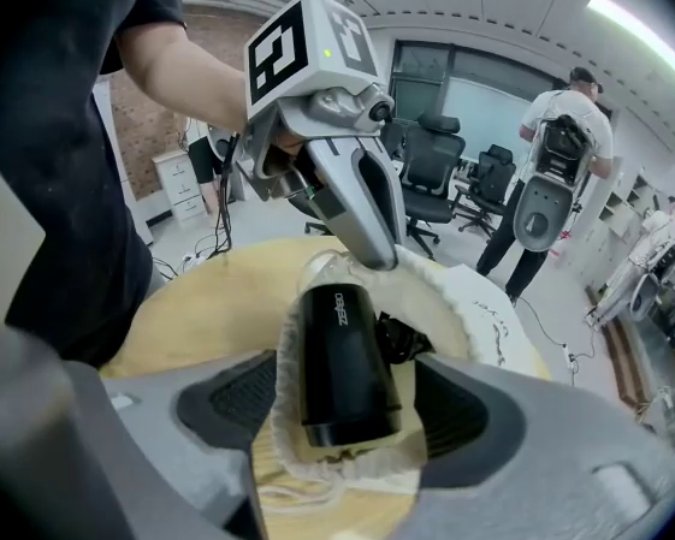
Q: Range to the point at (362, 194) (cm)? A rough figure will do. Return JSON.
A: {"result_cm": 11}
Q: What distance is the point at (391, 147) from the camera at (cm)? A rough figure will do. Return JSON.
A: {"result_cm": 111}
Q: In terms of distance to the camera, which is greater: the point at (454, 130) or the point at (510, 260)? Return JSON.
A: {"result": "point at (510, 260)"}
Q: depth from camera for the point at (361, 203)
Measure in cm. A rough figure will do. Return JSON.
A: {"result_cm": 11}
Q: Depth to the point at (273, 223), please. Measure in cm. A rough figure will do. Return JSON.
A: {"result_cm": 172}
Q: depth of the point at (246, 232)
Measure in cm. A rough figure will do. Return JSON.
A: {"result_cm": 160}
